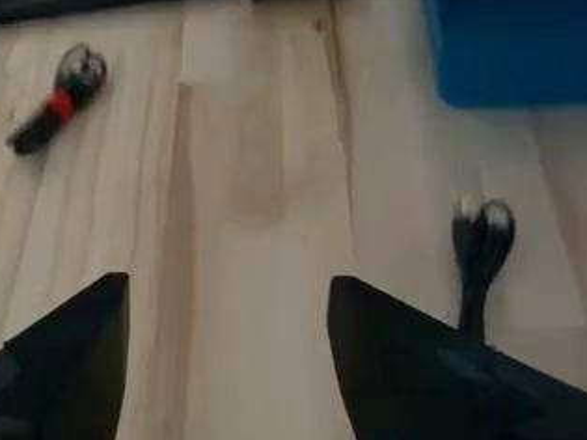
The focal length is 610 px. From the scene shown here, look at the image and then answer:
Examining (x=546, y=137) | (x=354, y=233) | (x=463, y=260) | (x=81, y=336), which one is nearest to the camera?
(x=81, y=336)

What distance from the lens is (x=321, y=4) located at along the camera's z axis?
22.63 inches

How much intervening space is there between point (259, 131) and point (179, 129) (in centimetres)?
6.9

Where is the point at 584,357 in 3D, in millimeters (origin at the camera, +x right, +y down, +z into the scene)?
(168, 80, 393)

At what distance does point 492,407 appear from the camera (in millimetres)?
67

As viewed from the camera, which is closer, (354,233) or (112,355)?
(112,355)

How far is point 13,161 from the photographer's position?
19.77 inches

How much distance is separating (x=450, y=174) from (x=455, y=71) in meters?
0.07

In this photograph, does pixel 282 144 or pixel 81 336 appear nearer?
pixel 81 336

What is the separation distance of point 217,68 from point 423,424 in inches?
19.69

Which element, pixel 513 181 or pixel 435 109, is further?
pixel 435 109

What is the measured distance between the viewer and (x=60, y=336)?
74mm

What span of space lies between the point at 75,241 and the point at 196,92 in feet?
0.57

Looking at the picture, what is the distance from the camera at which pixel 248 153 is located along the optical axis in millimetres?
489

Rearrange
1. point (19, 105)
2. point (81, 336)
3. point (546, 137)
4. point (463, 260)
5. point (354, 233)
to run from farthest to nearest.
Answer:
point (19, 105) > point (546, 137) > point (354, 233) > point (463, 260) > point (81, 336)

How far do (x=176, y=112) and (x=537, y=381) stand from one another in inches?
18.73

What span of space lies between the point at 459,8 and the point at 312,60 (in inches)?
5.32

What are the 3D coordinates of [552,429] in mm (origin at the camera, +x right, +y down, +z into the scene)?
(24, 20, 63)

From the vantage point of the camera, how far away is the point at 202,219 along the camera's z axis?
458 millimetres

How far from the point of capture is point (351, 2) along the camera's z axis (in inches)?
22.54

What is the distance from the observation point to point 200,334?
409mm

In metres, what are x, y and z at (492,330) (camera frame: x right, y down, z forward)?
(0.120, 0.068, 0.403)

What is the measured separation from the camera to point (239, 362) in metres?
0.40
